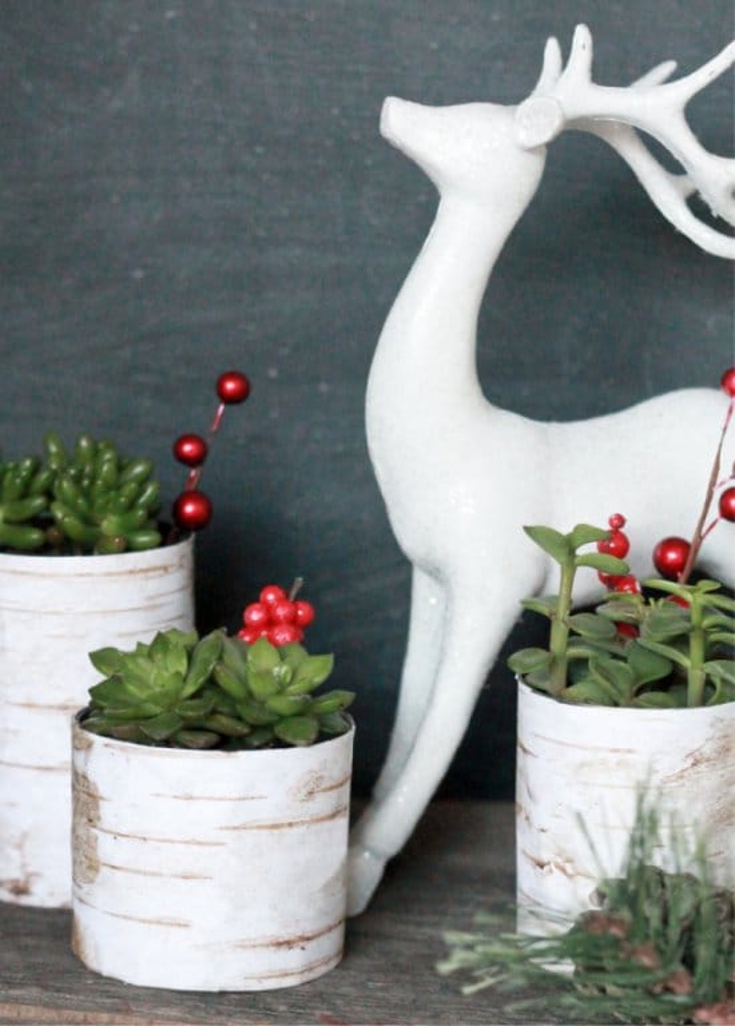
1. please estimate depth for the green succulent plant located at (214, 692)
0.777 m, roughly.
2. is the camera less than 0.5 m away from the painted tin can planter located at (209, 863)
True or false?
false
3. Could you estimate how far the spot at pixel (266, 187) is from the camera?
Somewhere near 0.970 m.
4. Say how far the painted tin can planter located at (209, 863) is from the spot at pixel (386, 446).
About 0.156 m, straight-line.
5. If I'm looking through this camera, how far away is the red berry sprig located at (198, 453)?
It's 0.896 m away.
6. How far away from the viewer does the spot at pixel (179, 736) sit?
Approximately 0.763 m.
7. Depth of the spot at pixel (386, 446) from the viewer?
Maybe 0.827 m.
